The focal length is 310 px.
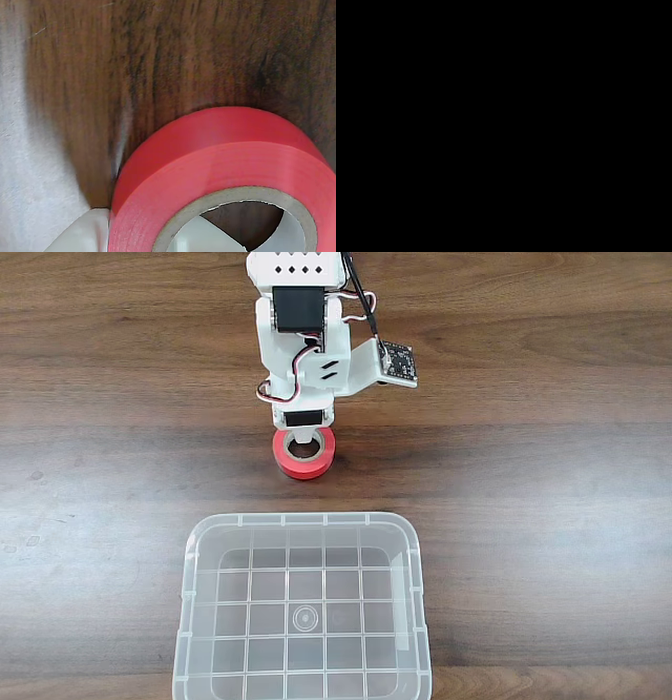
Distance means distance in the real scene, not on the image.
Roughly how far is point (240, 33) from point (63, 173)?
0.07 m

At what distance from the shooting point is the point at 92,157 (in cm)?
8.7

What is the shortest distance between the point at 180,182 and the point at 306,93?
0.05 meters

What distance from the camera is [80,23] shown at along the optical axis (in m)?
0.07

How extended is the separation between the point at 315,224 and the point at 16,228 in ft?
0.33

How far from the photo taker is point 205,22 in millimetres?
73

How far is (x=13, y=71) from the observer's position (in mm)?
72

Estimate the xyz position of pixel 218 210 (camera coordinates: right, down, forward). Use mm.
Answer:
(18, 29, 103)

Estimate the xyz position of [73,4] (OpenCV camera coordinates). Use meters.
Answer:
(-0.023, -0.029, 0.067)

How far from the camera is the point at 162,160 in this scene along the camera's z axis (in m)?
0.07

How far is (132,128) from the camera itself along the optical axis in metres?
0.08

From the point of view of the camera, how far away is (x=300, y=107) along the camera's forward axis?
8.8cm

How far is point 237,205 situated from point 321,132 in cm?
3.9

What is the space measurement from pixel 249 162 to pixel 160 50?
0.04m

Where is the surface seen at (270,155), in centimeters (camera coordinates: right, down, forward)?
(2.5, 0.7, 7.3)

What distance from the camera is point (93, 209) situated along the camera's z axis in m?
0.10

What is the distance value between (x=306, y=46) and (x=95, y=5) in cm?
5.8

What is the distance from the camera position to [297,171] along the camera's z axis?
7.5 cm
